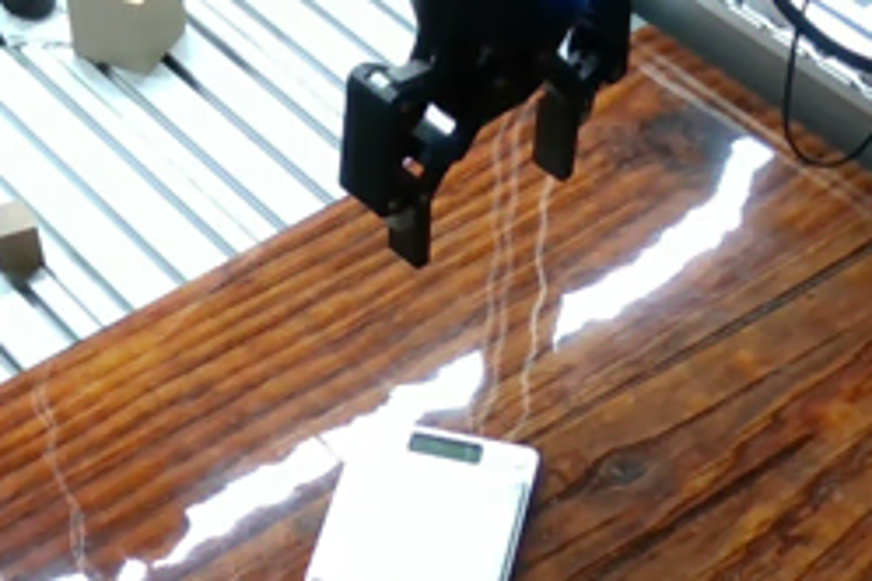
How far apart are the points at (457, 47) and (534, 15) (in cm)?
3.6
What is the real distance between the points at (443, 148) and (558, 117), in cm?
9.0
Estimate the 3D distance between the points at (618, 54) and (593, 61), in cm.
1.4
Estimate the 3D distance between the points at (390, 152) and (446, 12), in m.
0.059
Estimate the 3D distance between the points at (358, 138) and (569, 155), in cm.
12.8
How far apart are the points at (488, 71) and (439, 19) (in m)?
0.035
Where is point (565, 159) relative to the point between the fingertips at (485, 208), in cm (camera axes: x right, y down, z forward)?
3.7, -2.4, 0.5
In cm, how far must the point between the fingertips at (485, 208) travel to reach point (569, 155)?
4.6
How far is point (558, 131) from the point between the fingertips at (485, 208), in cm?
4.8
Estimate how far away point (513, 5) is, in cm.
61.7
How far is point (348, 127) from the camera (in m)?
0.660
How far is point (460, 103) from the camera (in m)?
0.666
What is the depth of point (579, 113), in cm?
73.1
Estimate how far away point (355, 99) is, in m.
0.648
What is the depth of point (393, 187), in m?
0.667
